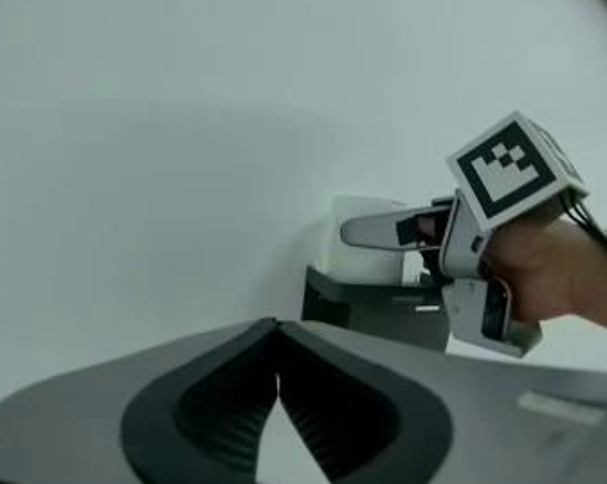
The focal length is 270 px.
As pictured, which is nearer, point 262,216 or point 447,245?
point 447,245

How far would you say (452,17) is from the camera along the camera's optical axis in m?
0.41

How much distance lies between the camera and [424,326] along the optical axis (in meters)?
0.31

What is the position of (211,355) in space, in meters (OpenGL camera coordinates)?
(-0.027, -0.036, -0.081)

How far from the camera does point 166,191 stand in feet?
1.01

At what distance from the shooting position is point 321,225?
36.3 cm

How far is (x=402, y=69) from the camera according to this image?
1.242 feet

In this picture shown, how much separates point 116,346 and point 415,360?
378 mm

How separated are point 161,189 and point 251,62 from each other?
217 millimetres

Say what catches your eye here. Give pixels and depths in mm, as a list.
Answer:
- holder (371, 303): 283 mm
- roll (361, 263): 291 mm

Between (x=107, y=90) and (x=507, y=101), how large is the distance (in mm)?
709

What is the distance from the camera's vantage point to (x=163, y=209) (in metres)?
0.31

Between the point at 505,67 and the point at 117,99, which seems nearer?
the point at 117,99

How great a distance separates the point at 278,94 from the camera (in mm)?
332

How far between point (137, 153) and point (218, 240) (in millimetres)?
154

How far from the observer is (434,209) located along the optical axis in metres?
0.22

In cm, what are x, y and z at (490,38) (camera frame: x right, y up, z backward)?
(42.5, 41.0, -43.3)
